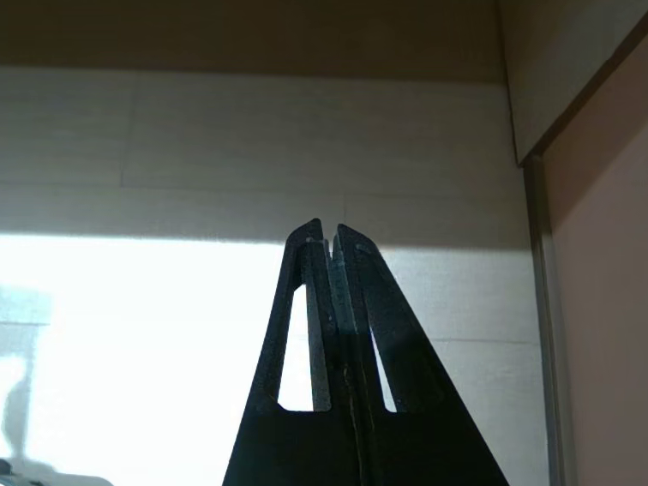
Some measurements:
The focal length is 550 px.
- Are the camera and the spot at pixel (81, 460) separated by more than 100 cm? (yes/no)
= No
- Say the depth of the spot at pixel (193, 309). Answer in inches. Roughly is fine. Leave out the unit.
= 27
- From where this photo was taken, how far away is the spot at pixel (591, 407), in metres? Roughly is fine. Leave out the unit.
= 0.61
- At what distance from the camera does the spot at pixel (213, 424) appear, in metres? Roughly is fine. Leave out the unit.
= 0.65
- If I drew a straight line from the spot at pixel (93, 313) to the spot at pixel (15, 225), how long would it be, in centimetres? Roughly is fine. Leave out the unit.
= 17
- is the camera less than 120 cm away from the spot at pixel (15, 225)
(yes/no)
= Yes
